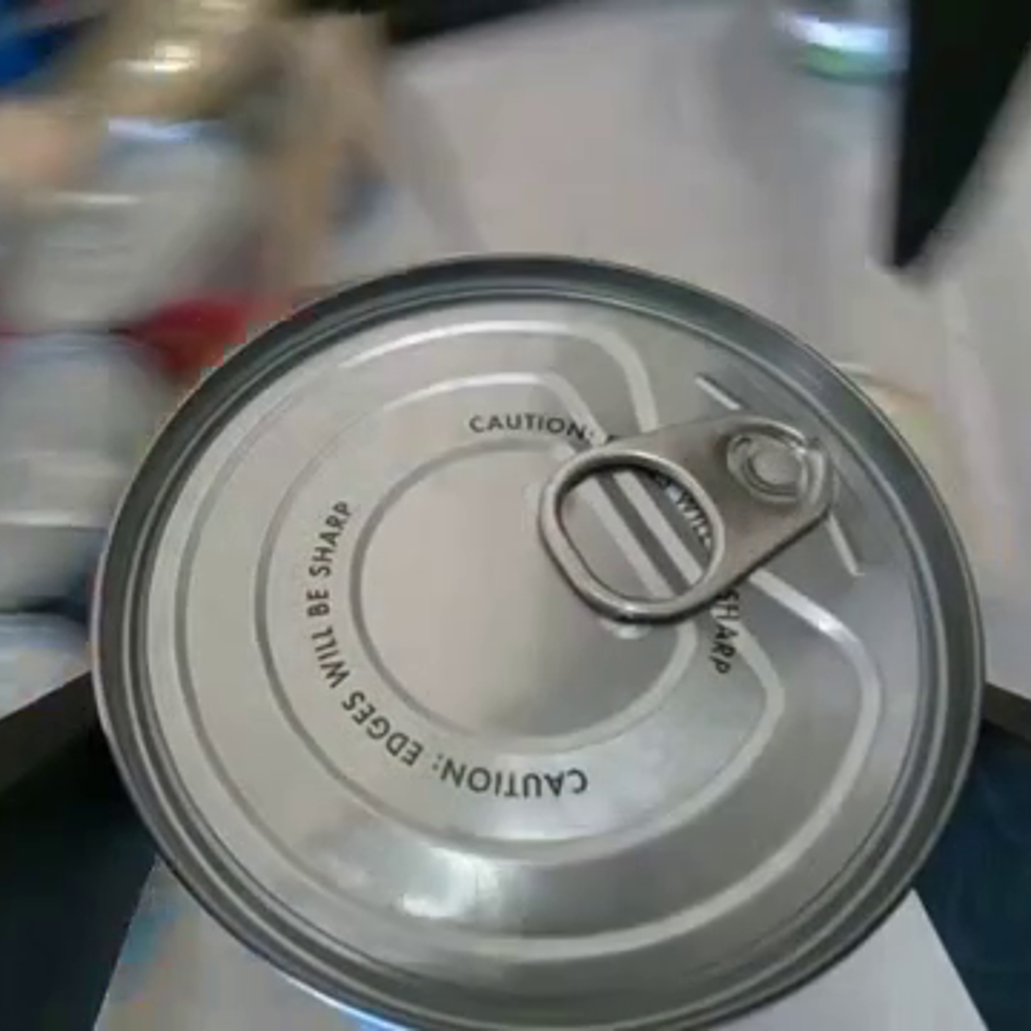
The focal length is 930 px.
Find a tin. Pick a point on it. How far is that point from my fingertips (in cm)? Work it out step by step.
Where the fingertips would meet: at (524, 687), depth ≈ 11.0 cm
Tin: at (539, 640), depth ≈ 8.3 cm
Ahead = object depth − fingertip depth = 8.3 − 11.0 = -2.7 cm
Right of the fingertips ≈ -0.1 cm
Down from the fingertips ≈ -0.9 cm
Total distance = √(ahead² + right² + down²) = √((-2.7)² + (-0.1)² + (-0.9)²) = 2.8 cm
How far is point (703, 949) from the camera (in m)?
0.075
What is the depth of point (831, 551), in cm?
8.6
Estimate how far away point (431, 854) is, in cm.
7.7
